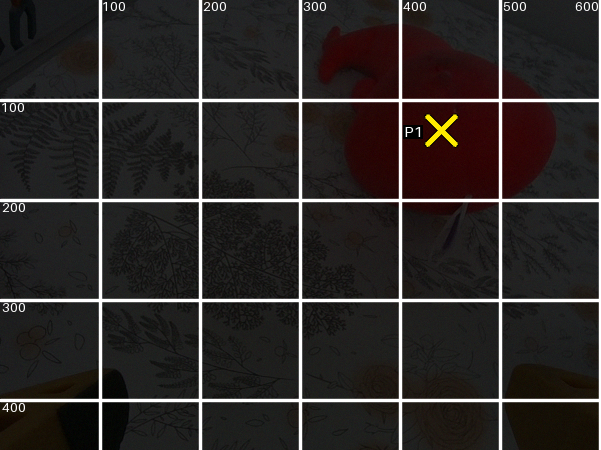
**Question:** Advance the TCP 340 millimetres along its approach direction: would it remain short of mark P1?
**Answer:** no

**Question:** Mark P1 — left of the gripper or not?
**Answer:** no

